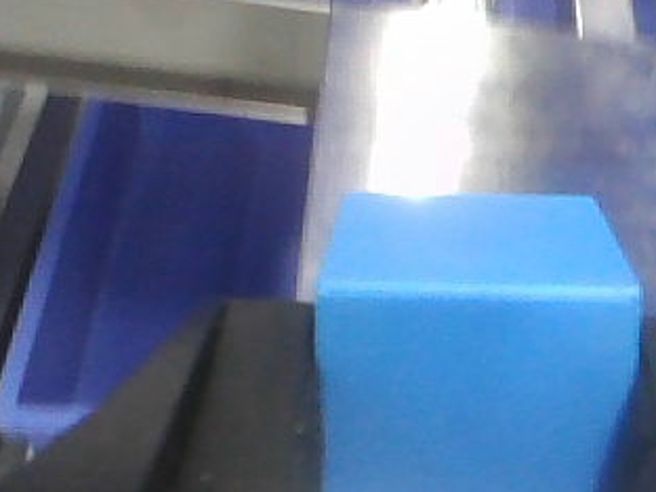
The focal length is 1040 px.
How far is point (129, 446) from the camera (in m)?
0.088
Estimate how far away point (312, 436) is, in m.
0.105
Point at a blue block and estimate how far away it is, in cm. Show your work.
Pixel: (480, 322)
Opposite edges: (324, 383), (631, 383)
Size in the image = 631 - 324 = 307 px
True size ≈ 3.2 cm
Depth = focal length · true size / size in the image = 1040 · 3.2 / 307 = 10.8 cm
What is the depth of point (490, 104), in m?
0.534
